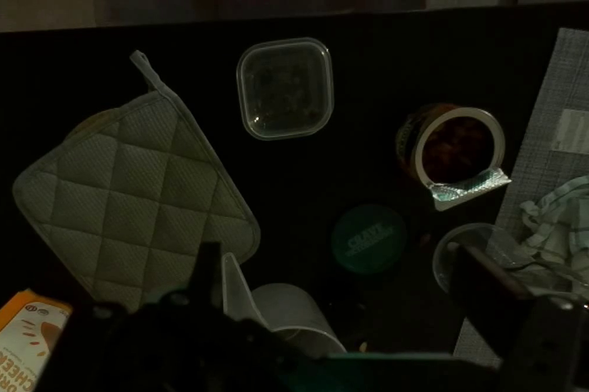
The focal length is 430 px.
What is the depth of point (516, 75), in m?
0.443
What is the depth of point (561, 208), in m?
0.473
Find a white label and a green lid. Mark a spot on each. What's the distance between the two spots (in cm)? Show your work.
White label: at (586, 126), depth ~ 46.3 cm
Green lid: at (369, 235), depth ~ 49.4 cm
Offset across the image ~ 25.3 cm
Depth offset = 49.4 - 46.3 = 3.1 cm
Straight-line distance = sqrt(offset across the image**2 + depth offset**2) = sqrt(25.3**2 + 3.1**2) = 25.5 cm
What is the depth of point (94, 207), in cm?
45.6
